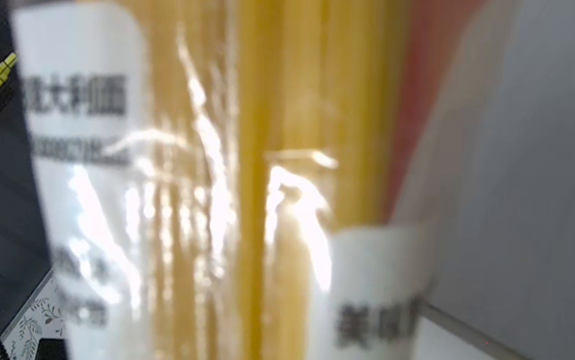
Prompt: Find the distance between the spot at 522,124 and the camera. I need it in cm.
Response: 16.4 cm.

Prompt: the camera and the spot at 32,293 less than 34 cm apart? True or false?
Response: False.

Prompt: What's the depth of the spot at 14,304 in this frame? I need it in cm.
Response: 67.1 cm.

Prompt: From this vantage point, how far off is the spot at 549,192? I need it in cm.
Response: 15.0 cm.

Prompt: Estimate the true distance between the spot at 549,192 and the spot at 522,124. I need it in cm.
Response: 2.5 cm.

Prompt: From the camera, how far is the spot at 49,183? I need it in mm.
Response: 48 mm.

